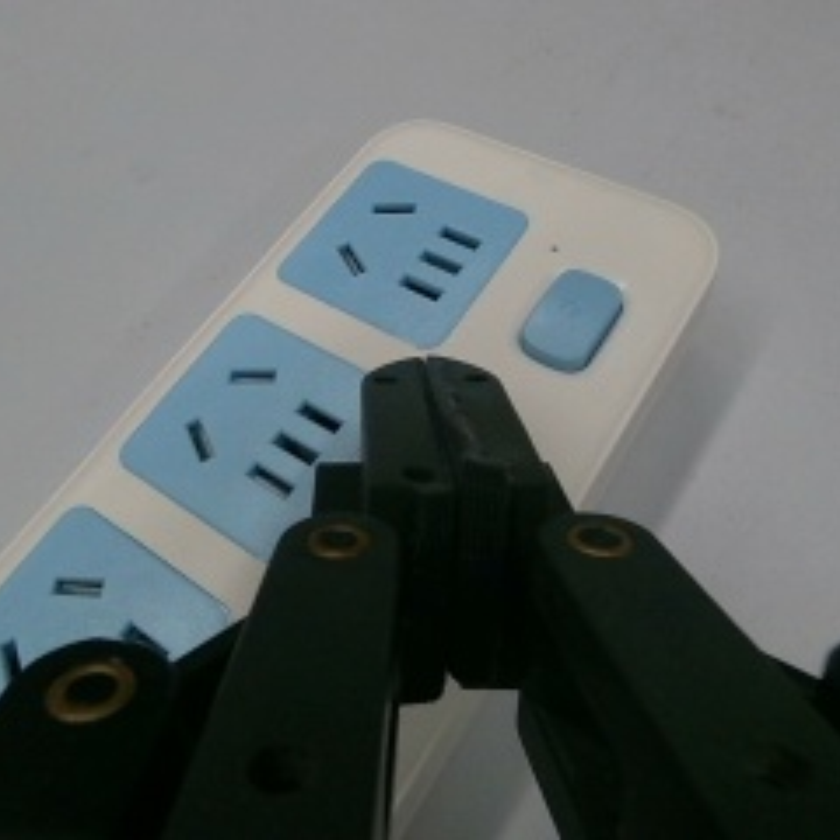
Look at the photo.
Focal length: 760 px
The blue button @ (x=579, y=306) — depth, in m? 0.12m
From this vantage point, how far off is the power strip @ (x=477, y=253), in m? 0.13m
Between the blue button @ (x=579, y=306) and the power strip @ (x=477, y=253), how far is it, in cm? 2cm
